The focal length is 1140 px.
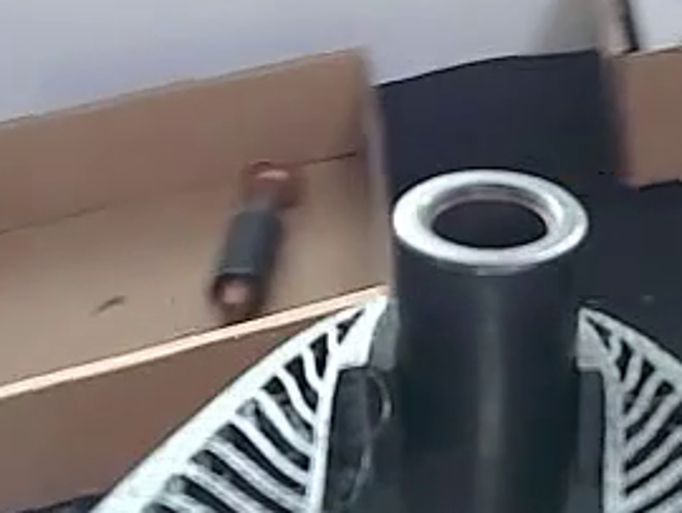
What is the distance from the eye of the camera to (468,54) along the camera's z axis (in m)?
0.47

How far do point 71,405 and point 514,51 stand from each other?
247 mm

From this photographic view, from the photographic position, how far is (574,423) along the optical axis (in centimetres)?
12.1

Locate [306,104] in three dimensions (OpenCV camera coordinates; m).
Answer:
(-0.013, -0.056, 0.426)

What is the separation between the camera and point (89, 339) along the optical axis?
389 millimetres

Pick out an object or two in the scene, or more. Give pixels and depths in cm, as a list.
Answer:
- upright sleeve [483, 415]: 11.6 cm

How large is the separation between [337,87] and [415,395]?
0.31 meters

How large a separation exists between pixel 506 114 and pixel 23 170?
0.595 feet

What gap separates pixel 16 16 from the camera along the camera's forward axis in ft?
1.55

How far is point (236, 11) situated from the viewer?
46.6 centimetres

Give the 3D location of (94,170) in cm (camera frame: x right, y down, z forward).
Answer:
(-9.1, -3.3, 44.4)

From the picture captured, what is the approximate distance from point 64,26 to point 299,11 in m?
0.09

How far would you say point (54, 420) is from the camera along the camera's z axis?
11.99 inches

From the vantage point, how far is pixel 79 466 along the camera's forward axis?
31.6 centimetres

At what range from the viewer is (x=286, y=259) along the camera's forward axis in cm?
38.6
